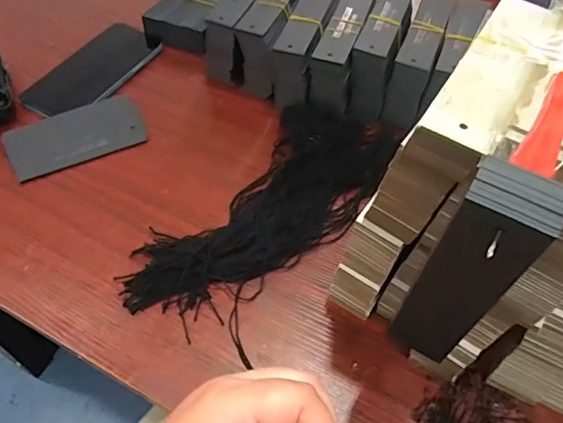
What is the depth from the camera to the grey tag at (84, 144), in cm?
48.2
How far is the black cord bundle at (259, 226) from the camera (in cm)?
42.3
